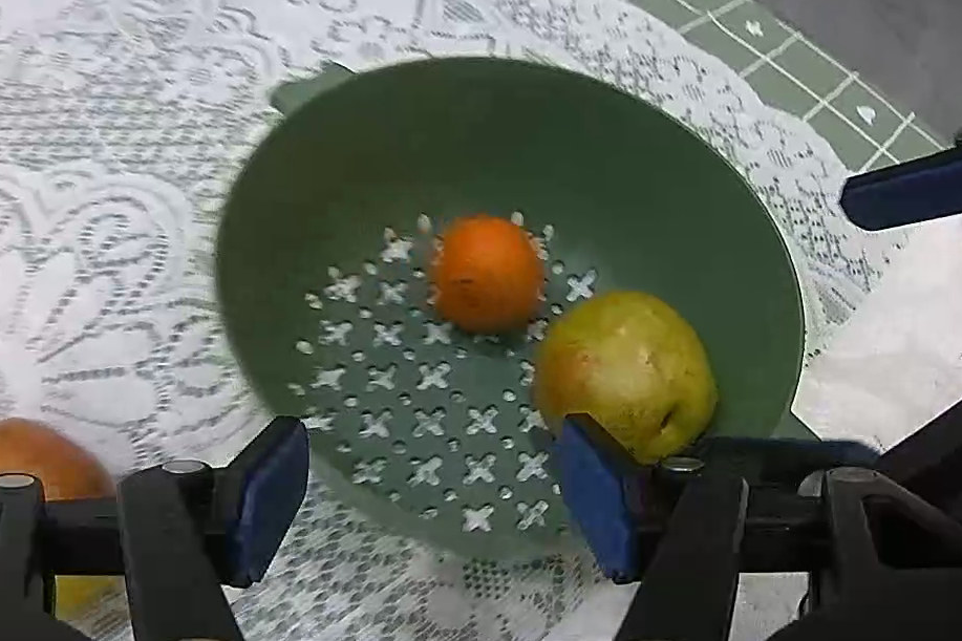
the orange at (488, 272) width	4.3 cm
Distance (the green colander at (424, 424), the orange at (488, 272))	6.4 cm
